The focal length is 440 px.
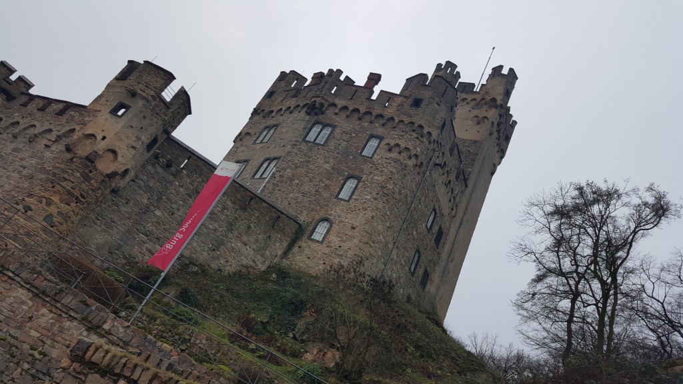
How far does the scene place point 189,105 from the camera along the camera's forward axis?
18.3 m

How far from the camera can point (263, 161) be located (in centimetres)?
2623

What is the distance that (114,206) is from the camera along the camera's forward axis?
1599 centimetres

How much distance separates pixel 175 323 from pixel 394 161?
1456 cm

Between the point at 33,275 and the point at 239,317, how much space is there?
6.93 meters

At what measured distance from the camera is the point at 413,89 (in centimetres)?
2700

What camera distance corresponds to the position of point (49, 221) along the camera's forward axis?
43.8ft

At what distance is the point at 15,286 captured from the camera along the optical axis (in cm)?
978

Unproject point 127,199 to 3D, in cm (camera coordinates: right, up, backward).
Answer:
(-806, -29, -1642)

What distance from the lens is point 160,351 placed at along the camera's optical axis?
34.2 ft

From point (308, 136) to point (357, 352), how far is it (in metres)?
15.6

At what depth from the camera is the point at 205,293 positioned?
636 inches

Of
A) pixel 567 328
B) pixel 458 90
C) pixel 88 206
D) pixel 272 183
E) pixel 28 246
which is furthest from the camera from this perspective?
pixel 458 90

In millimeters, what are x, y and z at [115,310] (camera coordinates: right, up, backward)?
(-5846, -3066, -11320)

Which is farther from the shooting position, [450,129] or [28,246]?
[450,129]

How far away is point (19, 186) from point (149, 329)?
278 inches

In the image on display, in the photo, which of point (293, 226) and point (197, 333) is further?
point (293, 226)

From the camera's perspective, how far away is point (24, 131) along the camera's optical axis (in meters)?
16.9

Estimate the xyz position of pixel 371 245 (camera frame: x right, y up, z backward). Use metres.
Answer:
(1.43, -2.55, -21.03)

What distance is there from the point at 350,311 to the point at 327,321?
1377 millimetres

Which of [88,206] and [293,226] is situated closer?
[88,206]

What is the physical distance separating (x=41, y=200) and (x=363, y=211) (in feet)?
43.9

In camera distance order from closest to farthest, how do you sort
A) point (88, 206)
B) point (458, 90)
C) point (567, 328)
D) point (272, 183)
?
point (88, 206)
point (567, 328)
point (272, 183)
point (458, 90)
